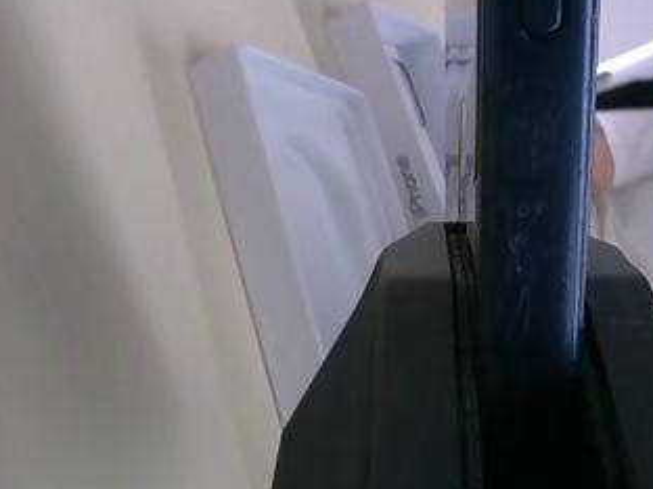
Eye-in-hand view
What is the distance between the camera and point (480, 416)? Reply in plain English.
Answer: The depth of point (480, 416) is 6.7 centimetres.
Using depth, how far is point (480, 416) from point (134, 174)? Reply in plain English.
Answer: The vector from point (480, 416) to point (134, 174) has a length of 17.9 centimetres.
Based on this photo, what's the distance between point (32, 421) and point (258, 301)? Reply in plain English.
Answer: The distance separating point (32, 421) and point (258, 301) is roughly 9.0 centimetres.
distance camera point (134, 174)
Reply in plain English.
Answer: Point (134, 174) is at a depth of 23.1 centimetres.
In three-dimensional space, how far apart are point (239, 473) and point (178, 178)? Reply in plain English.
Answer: The 3D distance between point (239, 473) and point (178, 178) comes to 8.5 centimetres.
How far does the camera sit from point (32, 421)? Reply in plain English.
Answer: From the lens, point (32, 421) is about 18.0 centimetres away.
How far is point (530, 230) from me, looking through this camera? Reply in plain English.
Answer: The z-distance from the camera to point (530, 230) is 6.5 centimetres.
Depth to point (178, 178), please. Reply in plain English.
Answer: Looking through the camera, point (178, 178) is about 24.7 centimetres away.
